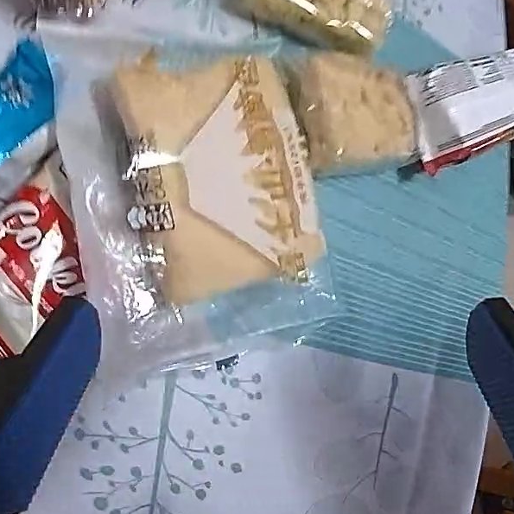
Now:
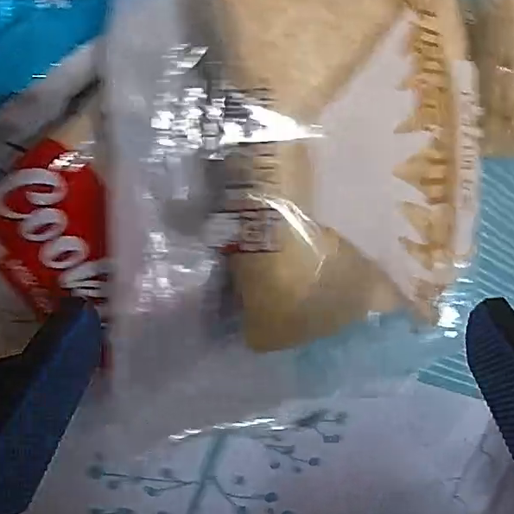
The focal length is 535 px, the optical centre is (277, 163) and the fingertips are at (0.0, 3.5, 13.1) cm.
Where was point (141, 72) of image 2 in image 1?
[77, 139]
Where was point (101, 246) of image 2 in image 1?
[66, 248]
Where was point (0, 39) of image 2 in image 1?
out of view
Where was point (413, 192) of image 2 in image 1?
[259, 192]
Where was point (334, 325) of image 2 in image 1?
[227, 286]
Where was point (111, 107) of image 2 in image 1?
[62, 161]
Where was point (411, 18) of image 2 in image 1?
[239, 86]
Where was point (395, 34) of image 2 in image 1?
[229, 97]
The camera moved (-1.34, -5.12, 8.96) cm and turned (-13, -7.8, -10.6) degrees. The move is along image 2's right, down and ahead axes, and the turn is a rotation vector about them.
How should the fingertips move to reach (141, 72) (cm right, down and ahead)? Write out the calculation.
Match in image 1: (77, 139)
Lens distortion: small
With the camera's turn undone = (77, 139) rotated by (13, 7.8, 10.6) degrees = (169, -13)
Parallax in y = -13 - 72 = -85 px
Pixels from centre = -13 - 163 = -176 px
Depth = (focal length * move down - pixels from centre * move ahead) / parallax = (535 * (-5.12) - (-176) * 8.96) / (-85) = (-2739.2 - (-1576.96)) / (-85) = -1162.24 / (-85) = 13.7 cm
Right of the camera ~ -3.6 cm
Down from the camera ~ -2.4 cm
From the fingertips = (right, down, depth) - fingertips = (-3.6, -2.4, 13.7) - (0.0, 3.5, 13.1) = (-3.6, -5.9, 0.6) cm
Between the fingers? no
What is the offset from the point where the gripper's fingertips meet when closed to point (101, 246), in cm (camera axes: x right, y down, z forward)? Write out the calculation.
Match in image 1: (66, 248)
Lens distortion: significant, but it mostly cancels in the depth
With the camera's turn undone = (66, 248) rotated by (13, 7.8, 10.6) degrees = (146, 93)
Parallax in y = 93 - 246 = -153 px
Pixels from centre = 93 - 163 = -70 px
Depth = (focal length * move down - pixels from centre * move ahead) / parallax = (535 * (-5.12) - (-70) * 8.96) / (-153) = (-2739.2 - (-627.2)) / (-153) = -2112 / (-153) = 13.8 cm
Right of the camera ~ -4.8 cm
Down from the camera ~ 2.2 cm
From the fingertips = (right, down, depth) - fingertips = (-4.8, 2.2, 13.8) - (0.0, 3.5, 13.1) = (-4.8, -1.3, 0.7) cm
Between the fingers? maybe
